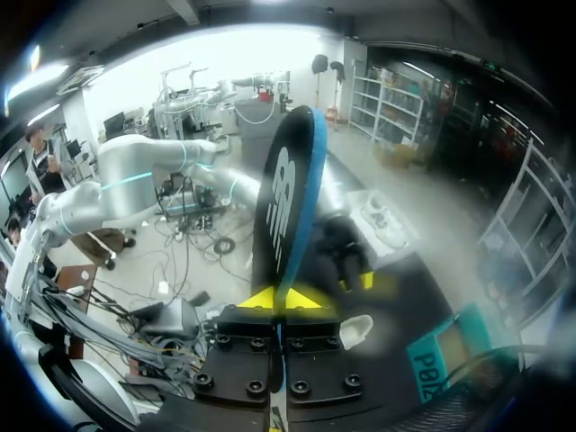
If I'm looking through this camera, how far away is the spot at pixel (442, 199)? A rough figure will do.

Approximately 239 centimeters.

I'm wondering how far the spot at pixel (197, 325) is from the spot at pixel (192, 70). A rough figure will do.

Around 376 centimeters, point to point.

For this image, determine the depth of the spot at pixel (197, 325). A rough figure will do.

It's roughly 104 centimeters from the lens.

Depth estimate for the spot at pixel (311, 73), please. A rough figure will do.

Looks like 354 centimeters.

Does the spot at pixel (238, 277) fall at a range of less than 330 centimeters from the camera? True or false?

true

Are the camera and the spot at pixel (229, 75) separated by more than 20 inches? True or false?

true

